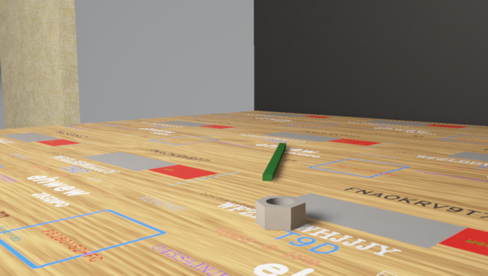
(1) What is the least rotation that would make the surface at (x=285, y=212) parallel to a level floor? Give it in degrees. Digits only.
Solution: 90
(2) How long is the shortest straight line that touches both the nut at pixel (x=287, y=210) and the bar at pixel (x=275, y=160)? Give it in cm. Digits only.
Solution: 10
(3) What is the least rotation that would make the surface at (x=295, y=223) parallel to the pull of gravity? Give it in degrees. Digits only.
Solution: 0
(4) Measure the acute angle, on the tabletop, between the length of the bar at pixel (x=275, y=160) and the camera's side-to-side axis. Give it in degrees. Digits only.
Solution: 82
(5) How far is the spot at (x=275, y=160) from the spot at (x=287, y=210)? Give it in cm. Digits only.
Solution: 20
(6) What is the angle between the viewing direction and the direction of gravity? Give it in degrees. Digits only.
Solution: 83
